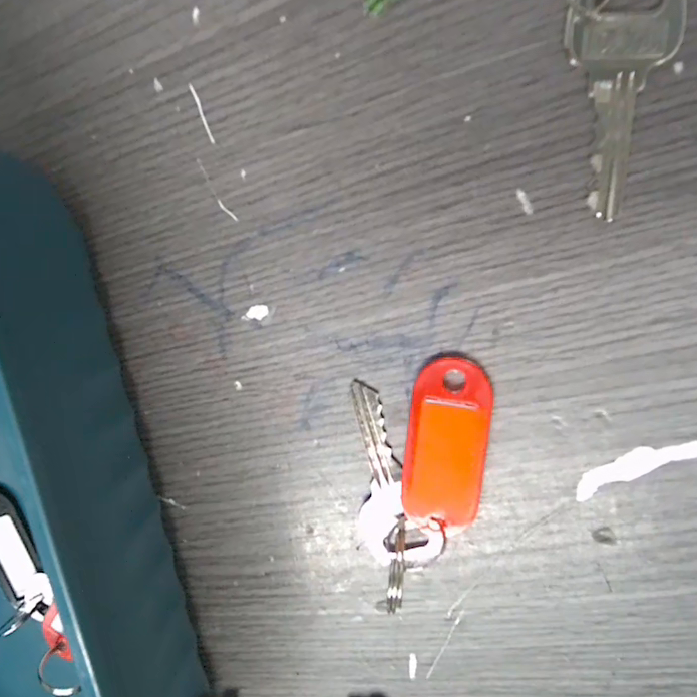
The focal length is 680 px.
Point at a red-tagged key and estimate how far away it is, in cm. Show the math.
Pixel: (445, 443)
Opposite edges: (436, 521), (460, 355)
Span in the image = sqrt((460 - 436)**2 + (521 - 355)**2) = 168 px
True span ~ 4.6 cm
Depth = focal length * true span / span in the image = 680 * 4.6 / 168 = 18.6 cm
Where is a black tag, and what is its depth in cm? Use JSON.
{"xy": [7, 549], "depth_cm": 25.2}
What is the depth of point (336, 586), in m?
0.220
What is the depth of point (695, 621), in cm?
18.2
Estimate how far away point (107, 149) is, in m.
0.212
